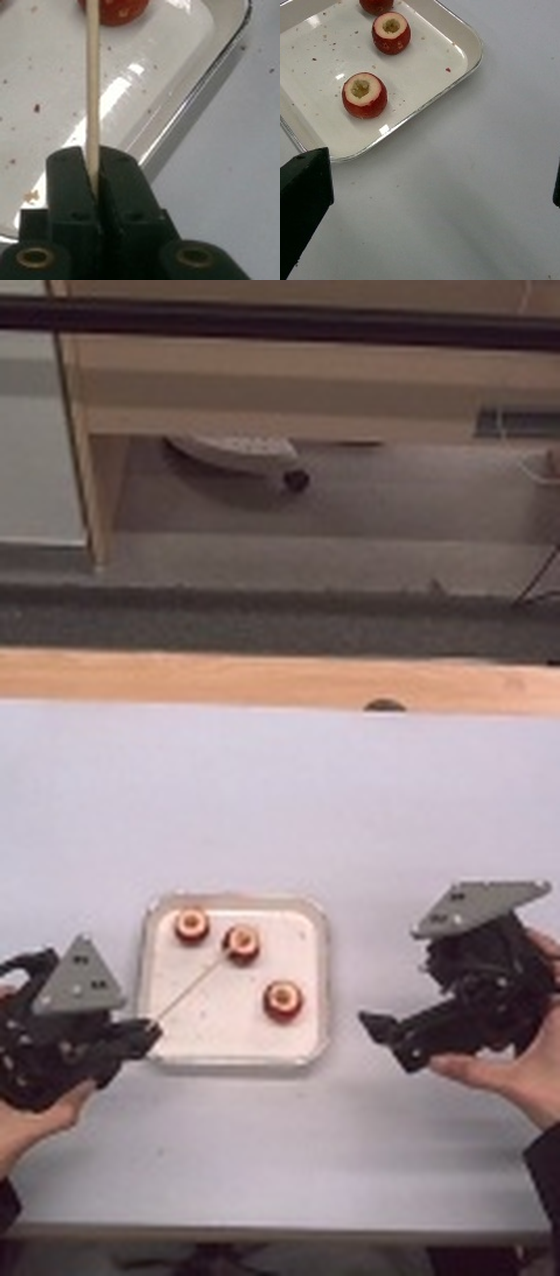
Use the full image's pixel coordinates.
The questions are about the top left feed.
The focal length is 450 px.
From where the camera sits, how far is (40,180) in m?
0.154

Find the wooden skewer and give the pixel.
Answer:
[92,42]

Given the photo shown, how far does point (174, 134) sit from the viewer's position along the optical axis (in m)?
0.178

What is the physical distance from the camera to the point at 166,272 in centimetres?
6.4

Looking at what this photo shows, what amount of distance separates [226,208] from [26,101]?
0.269 feet

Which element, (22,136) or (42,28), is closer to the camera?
(22,136)

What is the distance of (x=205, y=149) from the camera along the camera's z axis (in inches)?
7.00

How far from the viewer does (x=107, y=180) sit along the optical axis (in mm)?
86

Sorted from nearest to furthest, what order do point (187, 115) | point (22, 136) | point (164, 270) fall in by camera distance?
point (164, 270) → point (22, 136) → point (187, 115)

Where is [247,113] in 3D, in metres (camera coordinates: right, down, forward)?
(0.040, -0.010, 0.190)

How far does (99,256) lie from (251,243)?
0.099 meters

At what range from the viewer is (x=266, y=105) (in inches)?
7.61

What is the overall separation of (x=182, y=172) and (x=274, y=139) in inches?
1.57

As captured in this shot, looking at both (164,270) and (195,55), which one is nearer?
(164,270)

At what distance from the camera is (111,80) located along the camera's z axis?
181 millimetres

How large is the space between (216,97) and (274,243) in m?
0.060

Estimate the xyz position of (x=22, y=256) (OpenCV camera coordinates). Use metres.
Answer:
(-0.018, 0.018, 0.067)

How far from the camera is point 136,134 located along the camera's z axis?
172 millimetres
